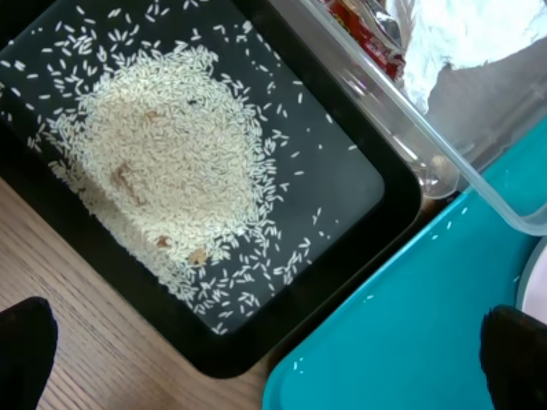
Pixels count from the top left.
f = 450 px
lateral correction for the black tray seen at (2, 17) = Left.
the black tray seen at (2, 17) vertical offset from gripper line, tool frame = 3.4 centimeters up.
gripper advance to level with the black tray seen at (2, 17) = 21.5 centimeters.
